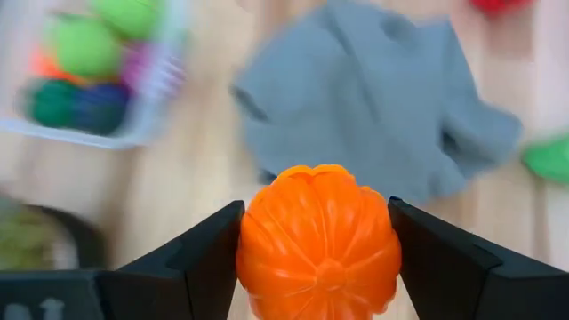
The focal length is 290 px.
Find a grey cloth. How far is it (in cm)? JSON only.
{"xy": [373, 98], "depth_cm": 20.6}
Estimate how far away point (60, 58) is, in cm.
23.3
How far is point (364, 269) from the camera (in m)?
0.075
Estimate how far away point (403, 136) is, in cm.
20.0
